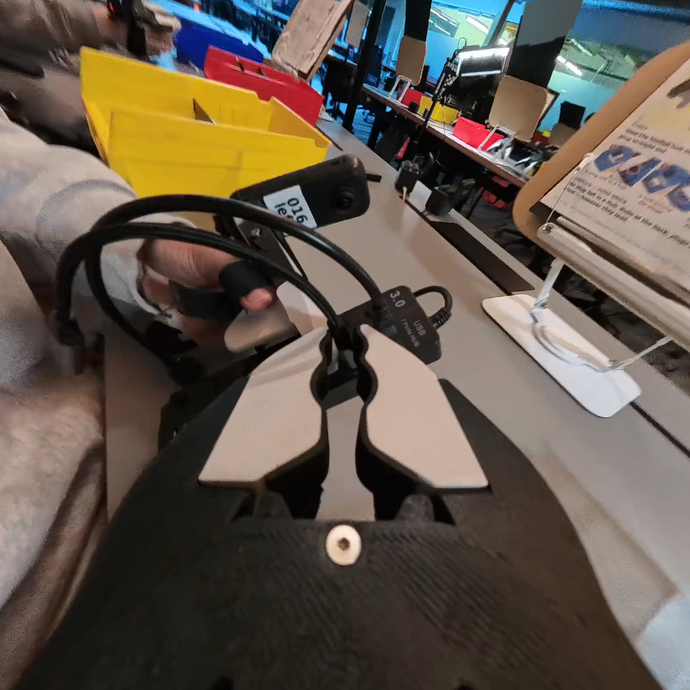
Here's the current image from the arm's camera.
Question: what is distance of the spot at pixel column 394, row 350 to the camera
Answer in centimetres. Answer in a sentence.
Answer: In camera coordinates, the spot at pixel column 394, row 350 has a depth of 11 centimetres.

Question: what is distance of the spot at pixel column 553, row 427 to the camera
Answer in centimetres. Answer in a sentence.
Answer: In camera coordinates, the spot at pixel column 553, row 427 has a depth of 33 centimetres.

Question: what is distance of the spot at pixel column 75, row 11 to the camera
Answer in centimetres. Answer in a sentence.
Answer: In camera coordinates, the spot at pixel column 75, row 11 has a depth of 68 centimetres.

